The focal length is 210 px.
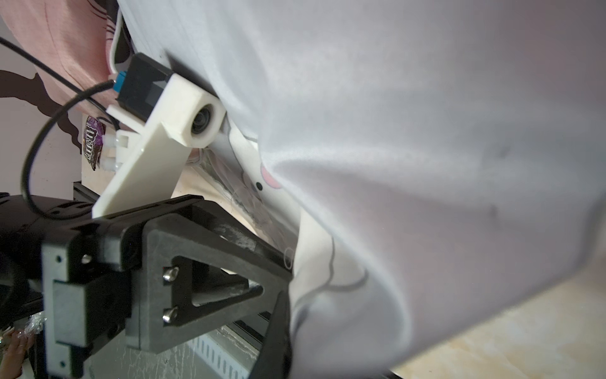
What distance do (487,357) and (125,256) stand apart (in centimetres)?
22.2

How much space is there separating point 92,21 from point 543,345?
386 mm

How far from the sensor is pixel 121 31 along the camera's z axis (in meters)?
0.178

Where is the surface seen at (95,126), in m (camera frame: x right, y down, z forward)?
(-0.452, -0.123, 0.473)

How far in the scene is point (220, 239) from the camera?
110mm

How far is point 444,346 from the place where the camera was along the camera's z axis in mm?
153

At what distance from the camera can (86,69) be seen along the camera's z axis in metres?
0.176

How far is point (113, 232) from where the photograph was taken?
0.298 feet

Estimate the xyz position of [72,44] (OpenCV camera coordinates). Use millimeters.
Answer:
(-180, -106, 169)

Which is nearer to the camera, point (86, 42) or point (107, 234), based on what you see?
point (107, 234)

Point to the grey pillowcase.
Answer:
[426,164]

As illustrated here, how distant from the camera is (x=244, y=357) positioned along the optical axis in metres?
0.255

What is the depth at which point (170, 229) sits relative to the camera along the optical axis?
10.1cm

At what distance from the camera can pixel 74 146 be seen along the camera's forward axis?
57.1 cm

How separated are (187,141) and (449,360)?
0.223 meters

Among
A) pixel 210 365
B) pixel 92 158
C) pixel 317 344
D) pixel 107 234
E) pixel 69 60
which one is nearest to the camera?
pixel 317 344

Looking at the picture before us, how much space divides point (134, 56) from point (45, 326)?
0.125m

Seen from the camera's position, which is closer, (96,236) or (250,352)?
(96,236)
